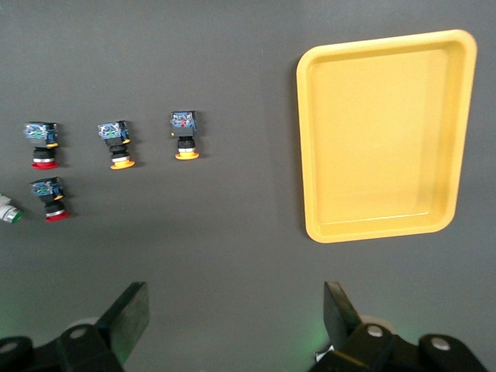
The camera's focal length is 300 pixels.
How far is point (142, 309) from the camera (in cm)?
14.7
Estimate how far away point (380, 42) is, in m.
0.43
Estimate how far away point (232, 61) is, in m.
0.47
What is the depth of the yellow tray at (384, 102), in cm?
50.5
